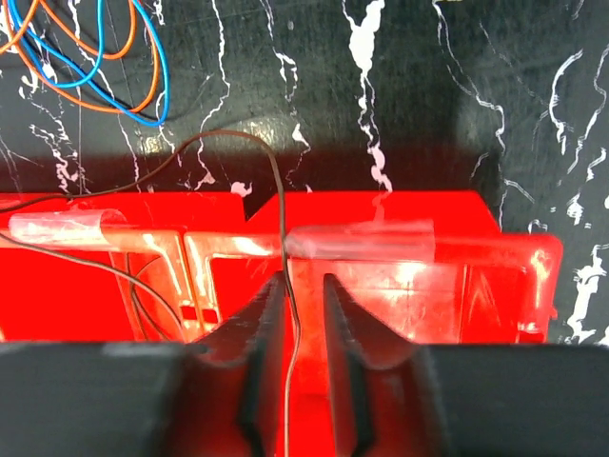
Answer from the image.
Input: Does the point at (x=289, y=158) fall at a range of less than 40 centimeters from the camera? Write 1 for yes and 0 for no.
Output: 1
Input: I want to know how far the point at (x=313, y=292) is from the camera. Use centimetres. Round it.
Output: 22
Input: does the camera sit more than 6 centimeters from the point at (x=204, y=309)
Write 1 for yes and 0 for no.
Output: 1
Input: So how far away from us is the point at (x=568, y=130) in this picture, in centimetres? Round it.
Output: 16
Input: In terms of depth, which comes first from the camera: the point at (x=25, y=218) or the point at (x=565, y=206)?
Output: point at (x=25, y=218)
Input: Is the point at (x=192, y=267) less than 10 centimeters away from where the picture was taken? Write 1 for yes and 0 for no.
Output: 0
